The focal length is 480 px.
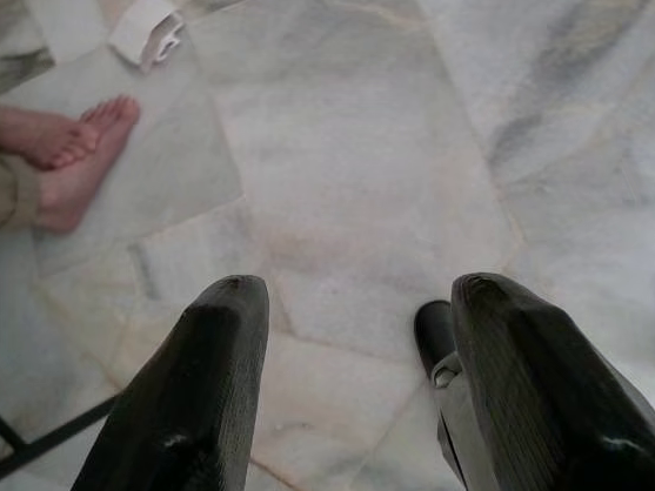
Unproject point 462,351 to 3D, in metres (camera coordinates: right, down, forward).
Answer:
(0.028, 0.022, 0.098)

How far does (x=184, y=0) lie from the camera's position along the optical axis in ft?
2.438

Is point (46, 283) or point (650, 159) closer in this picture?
point (650, 159)

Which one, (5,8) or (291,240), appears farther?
(5,8)

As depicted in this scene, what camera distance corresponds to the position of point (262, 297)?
0.313ft

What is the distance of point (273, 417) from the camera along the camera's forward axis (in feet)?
2.161

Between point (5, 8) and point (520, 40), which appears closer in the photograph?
point (520, 40)

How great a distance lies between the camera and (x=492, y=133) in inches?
24.83

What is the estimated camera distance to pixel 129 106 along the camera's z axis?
74.2cm

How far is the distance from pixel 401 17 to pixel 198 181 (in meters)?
0.374

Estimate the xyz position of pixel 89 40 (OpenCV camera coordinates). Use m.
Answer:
(-0.392, -0.338, 0.785)

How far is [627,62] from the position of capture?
0.608 metres

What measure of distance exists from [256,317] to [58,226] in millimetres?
771

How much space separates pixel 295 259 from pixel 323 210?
0.078m

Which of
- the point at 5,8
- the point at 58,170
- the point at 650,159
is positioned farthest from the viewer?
the point at 5,8

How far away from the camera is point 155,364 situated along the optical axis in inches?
2.56

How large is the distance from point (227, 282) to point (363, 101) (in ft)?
2.029

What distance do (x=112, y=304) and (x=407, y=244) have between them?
0.475 metres

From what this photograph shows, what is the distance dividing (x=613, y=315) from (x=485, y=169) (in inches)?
9.46

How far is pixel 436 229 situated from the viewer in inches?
24.96

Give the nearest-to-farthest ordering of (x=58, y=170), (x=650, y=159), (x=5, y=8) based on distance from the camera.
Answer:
(x=650, y=159) → (x=58, y=170) → (x=5, y=8)

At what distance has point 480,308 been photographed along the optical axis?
0.280ft

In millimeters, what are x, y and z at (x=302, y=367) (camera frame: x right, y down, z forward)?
(-35, 169, 656)
